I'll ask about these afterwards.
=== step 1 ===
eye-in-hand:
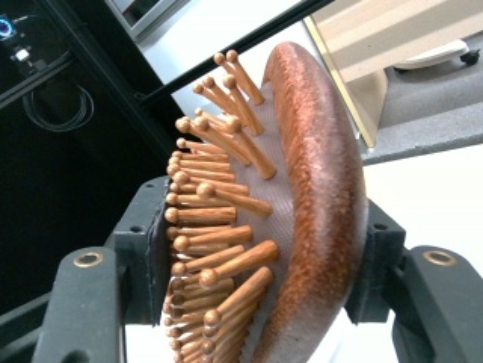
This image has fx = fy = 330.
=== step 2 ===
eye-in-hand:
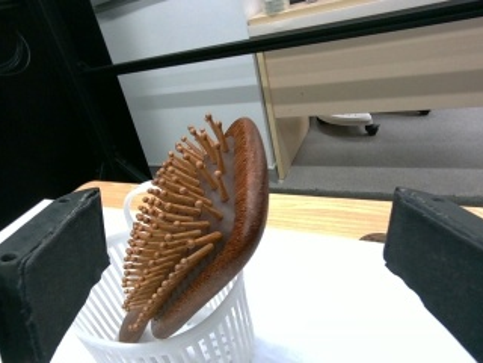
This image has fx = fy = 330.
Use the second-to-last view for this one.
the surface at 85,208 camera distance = 1.34m
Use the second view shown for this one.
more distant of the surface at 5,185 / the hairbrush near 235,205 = the surface at 5,185
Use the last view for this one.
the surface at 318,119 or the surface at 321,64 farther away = the surface at 318,119
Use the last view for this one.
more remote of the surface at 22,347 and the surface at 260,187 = the surface at 260,187
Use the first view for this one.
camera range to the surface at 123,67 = 1.33m
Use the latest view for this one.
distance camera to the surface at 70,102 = 1.40m
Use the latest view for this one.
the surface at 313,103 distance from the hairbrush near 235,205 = 1.32m
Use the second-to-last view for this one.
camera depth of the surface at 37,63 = 1.21m
